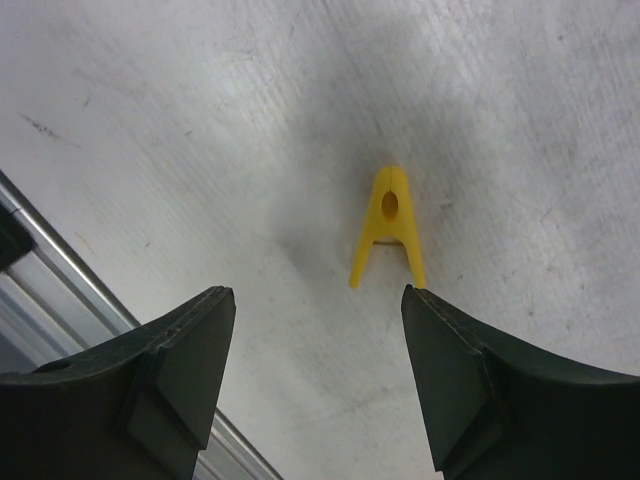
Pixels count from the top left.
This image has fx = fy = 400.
[request] which is deeper the point at <448, 463> or the point at <309, 376>
[reply] The point at <309, 376>.
[request] which is deeper the point at <512, 60> or the point at <174, 152>
[reply] The point at <174, 152>.
[request] which is deeper the point at <305, 301> or the point at <409, 143>
[reply] The point at <305, 301>.
[request] How far does the point at <363, 399> sit from the point at <305, 301>?
[reply] 7.5 centimeters.
[request] What distance separates the point at <363, 399> from the camera?
[reply] 23.0 centimeters.
[request] Distance, the point at <448, 463> to the point at <512, 60>?
[reply] 13.5 centimeters.
[request] What's the 3D distance the point at <309, 376> to the point at <174, 152>?
[reply] 14.3 centimeters.
